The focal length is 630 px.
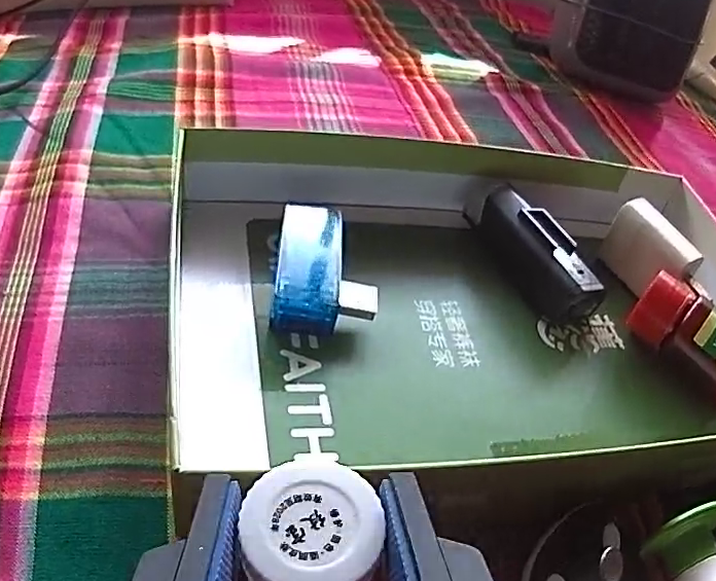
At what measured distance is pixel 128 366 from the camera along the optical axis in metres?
0.19

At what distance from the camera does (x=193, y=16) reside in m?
0.40

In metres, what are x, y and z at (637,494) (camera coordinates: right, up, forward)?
(0.093, -0.065, 0.186)

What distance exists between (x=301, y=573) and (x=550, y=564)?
8.1cm

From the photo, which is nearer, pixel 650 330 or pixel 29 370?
pixel 29 370

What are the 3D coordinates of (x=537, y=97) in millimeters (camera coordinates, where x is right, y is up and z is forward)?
(123, 131, 404)

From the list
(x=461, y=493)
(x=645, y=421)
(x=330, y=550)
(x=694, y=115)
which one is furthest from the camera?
(x=694, y=115)

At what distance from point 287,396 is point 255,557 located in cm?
9.3

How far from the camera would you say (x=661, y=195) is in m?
0.29

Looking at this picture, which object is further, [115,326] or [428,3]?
[428,3]

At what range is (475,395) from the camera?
0.21 metres

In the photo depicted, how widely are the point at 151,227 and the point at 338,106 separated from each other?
0.14 meters

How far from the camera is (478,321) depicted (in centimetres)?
23.4

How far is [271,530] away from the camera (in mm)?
103

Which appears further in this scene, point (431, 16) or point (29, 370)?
point (431, 16)

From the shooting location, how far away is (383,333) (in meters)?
0.22

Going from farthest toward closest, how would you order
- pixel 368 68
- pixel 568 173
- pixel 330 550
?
pixel 368 68 > pixel 568 173 > pixel 330 550

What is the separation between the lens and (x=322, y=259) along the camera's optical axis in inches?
8.54

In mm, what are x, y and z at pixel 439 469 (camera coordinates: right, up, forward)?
(20, -42, 146)

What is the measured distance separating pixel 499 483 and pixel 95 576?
10.8cm

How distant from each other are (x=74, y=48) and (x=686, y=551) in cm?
39.5

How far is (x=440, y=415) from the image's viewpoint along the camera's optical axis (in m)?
0.20

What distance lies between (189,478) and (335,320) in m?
0.10
